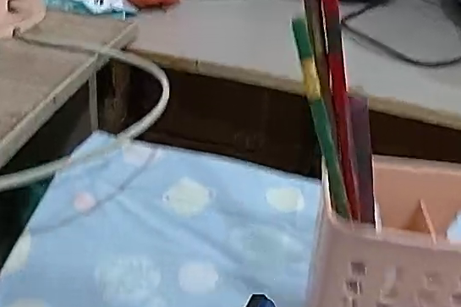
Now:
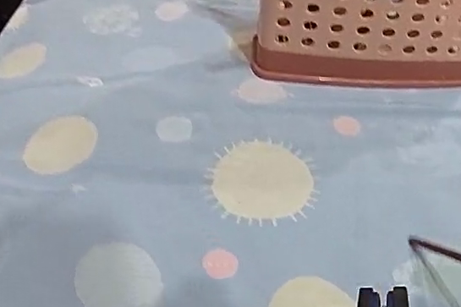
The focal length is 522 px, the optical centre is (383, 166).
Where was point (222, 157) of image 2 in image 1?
out of view
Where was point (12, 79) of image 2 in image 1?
out of view
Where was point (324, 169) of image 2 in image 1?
out of view
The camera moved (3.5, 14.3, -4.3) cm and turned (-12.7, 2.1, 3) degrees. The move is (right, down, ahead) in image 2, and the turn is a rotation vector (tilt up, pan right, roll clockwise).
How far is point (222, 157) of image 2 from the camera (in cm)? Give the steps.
Same point in image 1: out of view, so can't triangulate
Depth ~ 31.6 cm
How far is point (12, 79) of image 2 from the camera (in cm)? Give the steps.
Same point in image 1: out of view, so can't triangulate
Depth ~ 32.0 cm
